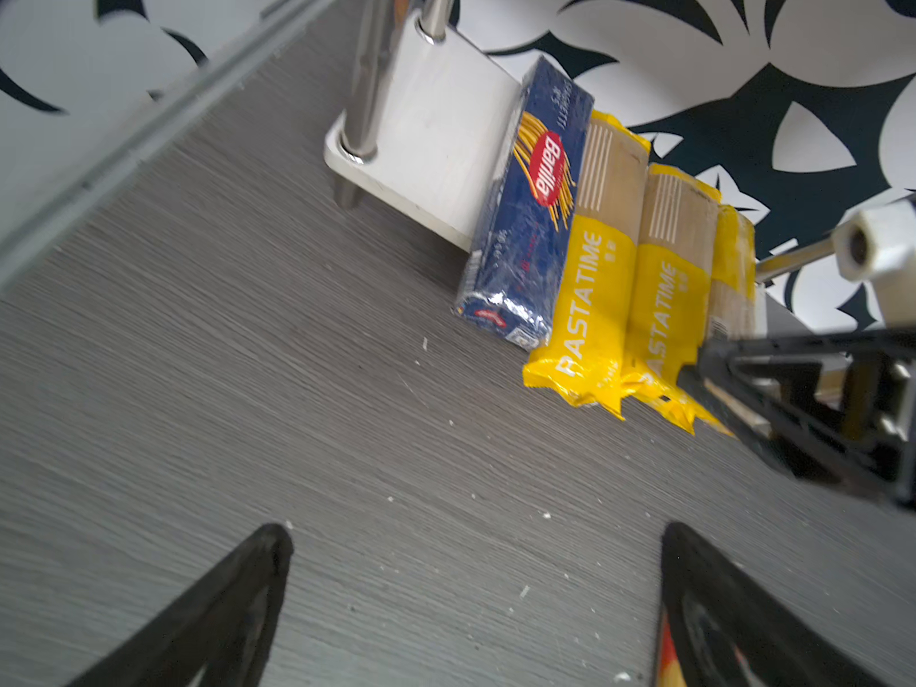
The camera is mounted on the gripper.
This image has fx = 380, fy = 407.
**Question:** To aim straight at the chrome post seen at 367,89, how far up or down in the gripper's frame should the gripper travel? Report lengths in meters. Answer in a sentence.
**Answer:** For the arm to point straight at the chrome post seen at 367,89, its up/down shift in the gripper's own frame is 0.106 metres up.

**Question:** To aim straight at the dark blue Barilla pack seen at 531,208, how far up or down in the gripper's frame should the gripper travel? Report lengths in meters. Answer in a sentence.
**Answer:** For the arm to point straight at the dark blue Barilla pack seen at 531,208, its up/down shift in the gripper's own frame is 0.034 metres up.

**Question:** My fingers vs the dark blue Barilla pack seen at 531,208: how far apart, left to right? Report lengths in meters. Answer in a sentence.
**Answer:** For the fingers to line up with the dark blue Barilla pack seen at 531,208, the hand should shift 0.051 metres to the right.

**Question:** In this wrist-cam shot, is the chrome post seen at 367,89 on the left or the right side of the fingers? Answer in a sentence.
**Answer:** Compared with the jaws, the chrome post seen at 367,89 is off to the left.

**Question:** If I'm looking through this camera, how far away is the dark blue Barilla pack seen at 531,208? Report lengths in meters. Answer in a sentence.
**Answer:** Relative to the camera, the dark blue Barilla pack seen at 531,208 sits at a depth of 0.294 metres.

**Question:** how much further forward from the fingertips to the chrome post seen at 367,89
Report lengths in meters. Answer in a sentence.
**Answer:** Looking down the gripper's axis, the fingertips are behind the chrome post seen at 367,89 by 0.215 metres.

